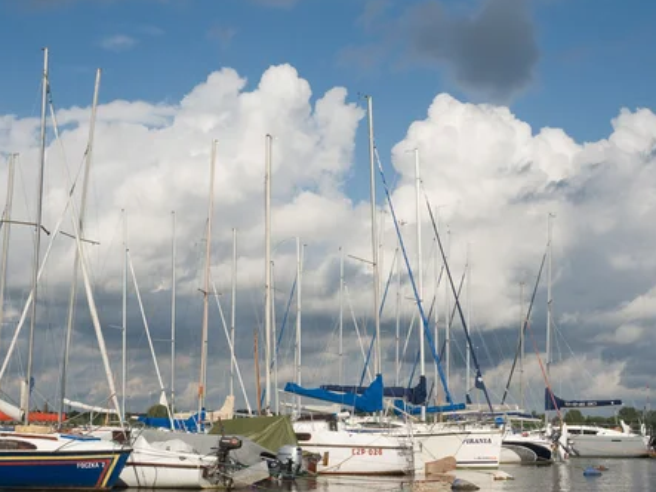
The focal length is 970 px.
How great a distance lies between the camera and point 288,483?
1848 inches

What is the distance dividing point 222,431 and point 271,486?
3618 mm

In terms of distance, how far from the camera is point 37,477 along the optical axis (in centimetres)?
3912

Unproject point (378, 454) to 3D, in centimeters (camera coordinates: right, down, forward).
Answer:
(279, 1154, 5349)

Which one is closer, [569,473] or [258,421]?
[258,421]

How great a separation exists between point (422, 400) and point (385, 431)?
524 centimetres

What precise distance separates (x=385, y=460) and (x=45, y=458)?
2100 centimetres

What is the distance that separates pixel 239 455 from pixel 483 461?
21058 mm

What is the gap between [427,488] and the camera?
35.5 m

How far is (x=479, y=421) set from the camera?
61.9 m

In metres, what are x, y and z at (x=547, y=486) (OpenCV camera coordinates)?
(11.32, 12.44, 49.66)

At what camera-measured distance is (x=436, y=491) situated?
3534cm

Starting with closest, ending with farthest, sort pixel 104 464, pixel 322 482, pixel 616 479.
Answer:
pixel 104 464
pixel 322 482
pixel 616 479

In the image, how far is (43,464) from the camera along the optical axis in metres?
38.7

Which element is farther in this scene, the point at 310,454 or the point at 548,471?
the point at 548,471

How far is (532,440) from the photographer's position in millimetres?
78322

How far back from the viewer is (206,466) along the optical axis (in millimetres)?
41568

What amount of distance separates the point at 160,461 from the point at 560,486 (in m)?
21.5

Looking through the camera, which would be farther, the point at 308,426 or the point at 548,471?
the point at 548,471

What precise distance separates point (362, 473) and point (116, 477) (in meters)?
17.9

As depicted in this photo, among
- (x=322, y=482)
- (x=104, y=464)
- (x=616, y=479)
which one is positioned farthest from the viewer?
(x=616, y=479)

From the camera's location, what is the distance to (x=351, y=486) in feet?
151

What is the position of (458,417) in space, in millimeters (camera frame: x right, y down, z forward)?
(9140, 12006, 67598)
